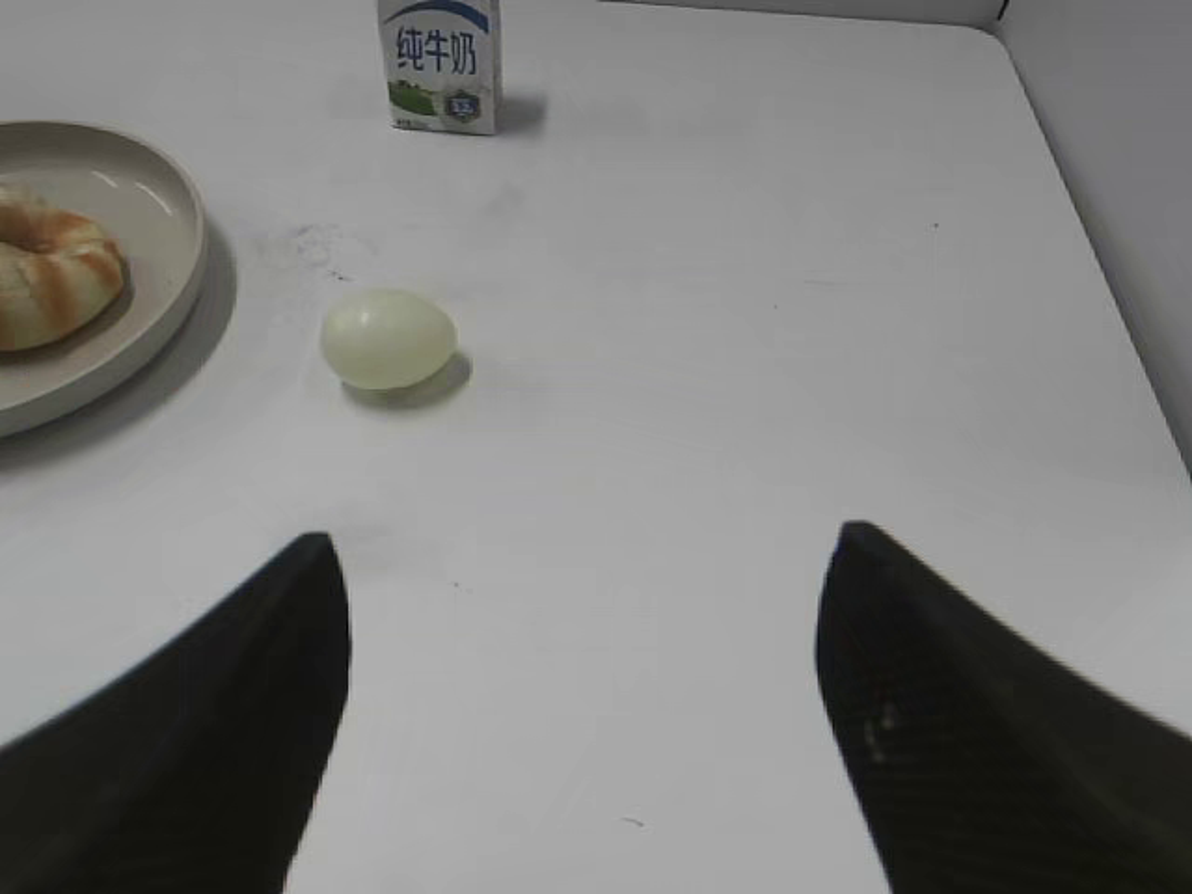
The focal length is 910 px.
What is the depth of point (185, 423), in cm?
40.3
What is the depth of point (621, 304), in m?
0.457
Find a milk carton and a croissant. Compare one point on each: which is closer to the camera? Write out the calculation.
Milk carton: at (442, 62), depth ≈ 51.3 cm
Croissant: at (47, 280), depth ≈ 39.8 cm
Comparison: 39.8 < 51.3
Closer to the camera: croissant
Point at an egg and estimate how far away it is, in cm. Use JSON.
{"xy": [388, 339], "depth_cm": 36.9}
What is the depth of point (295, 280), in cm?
46.4
